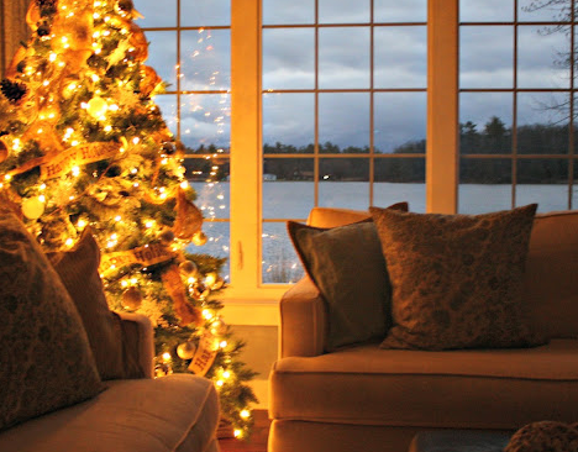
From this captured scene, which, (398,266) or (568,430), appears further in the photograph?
(398,266)

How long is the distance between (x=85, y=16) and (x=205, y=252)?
5.02 feet

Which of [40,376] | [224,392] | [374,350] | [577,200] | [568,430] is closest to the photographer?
[568,430]

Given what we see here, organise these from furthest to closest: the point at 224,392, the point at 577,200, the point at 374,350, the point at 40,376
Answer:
the point at 577,200 > the point at 224,392 > the point at 374,350 > the point at 40,376

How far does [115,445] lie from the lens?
1.76 m

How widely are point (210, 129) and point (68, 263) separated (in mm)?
2118

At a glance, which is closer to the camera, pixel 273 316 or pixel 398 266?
pixel 398 266

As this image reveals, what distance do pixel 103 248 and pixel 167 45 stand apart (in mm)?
1527

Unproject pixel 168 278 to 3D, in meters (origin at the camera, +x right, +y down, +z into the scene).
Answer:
(-0.51, 0.22, 3.34)

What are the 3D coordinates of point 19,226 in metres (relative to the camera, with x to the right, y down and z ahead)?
(-0.73, 0.00, 2.12)

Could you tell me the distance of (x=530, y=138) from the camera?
4160mm

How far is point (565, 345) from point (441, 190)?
1442mm

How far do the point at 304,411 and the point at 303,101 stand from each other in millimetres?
2134

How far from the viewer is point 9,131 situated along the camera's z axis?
3238mm

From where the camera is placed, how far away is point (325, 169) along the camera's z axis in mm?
4297

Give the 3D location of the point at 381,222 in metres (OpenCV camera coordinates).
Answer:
(0.35, -0.01, 2.99)

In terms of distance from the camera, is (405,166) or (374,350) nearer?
(374,350)

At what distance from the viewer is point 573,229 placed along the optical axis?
3.10 metres

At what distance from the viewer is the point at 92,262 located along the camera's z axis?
2.37 m

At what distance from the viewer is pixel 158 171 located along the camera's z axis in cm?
338

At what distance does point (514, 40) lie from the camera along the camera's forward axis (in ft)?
13.6

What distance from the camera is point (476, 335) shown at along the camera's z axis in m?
2.74

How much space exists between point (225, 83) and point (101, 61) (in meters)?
1.10
